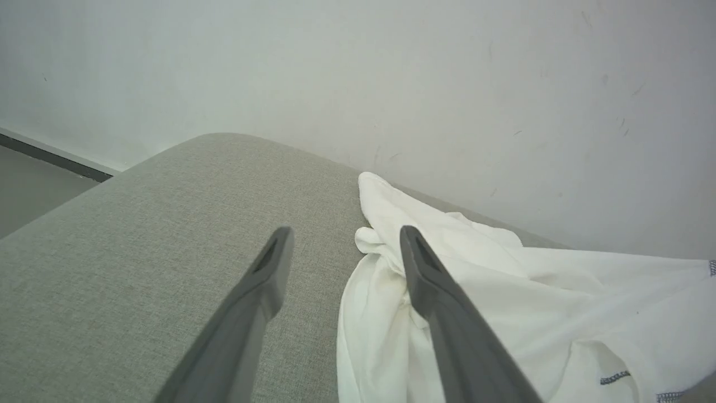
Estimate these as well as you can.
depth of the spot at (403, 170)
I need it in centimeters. approximately 61.3 cm
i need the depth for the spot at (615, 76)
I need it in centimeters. approximately 44.4 cm
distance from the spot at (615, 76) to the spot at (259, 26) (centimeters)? approximately 63.8 cm
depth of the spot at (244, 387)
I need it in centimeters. approximately 6.0 cm
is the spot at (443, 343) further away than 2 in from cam yes
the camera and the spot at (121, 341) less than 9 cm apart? no
